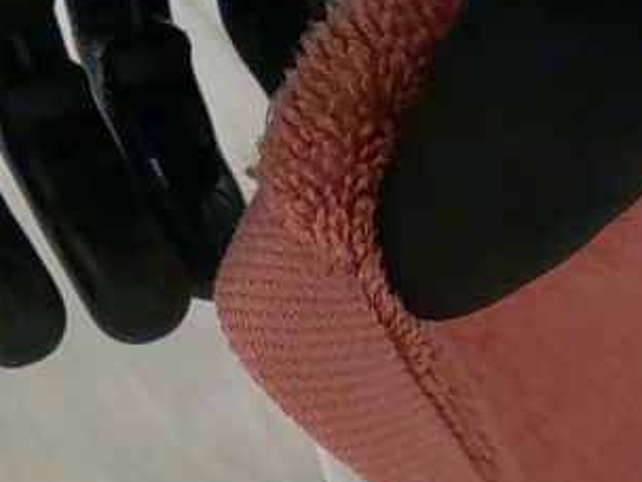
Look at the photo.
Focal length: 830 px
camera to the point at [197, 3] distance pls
That's 0.704 meters.
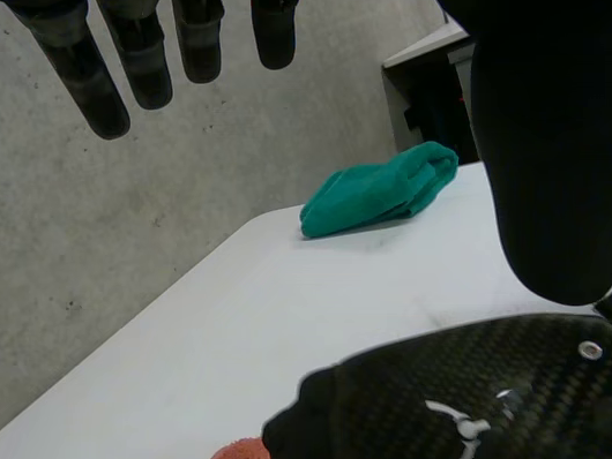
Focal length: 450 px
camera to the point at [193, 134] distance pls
That's 0.874 meters.
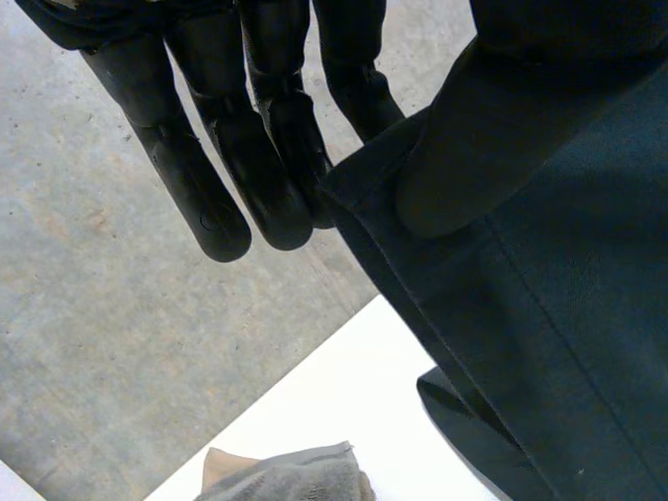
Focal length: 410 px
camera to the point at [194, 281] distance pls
That's 0.699 meters.
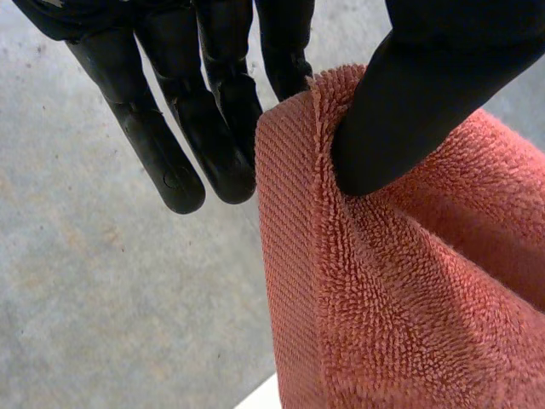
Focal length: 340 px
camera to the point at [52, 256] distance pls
That's 0.585 meters.
